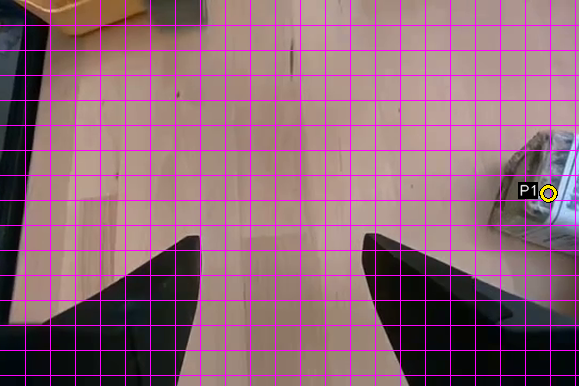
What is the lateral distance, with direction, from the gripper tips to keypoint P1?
For keypoint P1: 115 millimeters right.
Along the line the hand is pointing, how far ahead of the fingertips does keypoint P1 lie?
Roughly 38 millimeters ahead of the tips.
